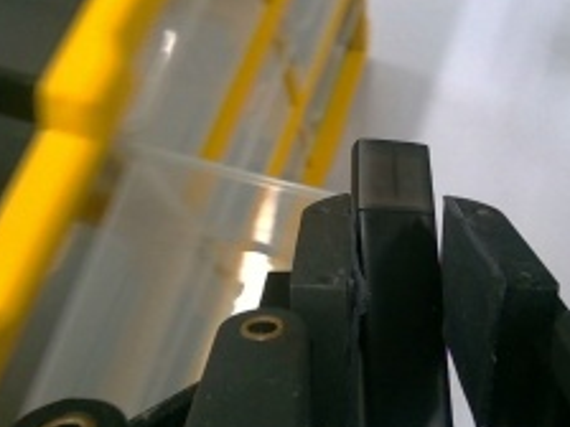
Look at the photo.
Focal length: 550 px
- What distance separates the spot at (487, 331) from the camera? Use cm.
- ~7.5 centimetres
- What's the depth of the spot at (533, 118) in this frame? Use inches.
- ~18.7 inches
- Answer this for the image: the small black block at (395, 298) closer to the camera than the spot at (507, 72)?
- yes
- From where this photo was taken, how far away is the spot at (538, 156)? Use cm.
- ~46.1 centimetres
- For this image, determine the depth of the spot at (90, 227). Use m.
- ~0.170 metres
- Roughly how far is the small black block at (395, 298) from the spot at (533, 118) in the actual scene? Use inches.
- ~17.4 inches
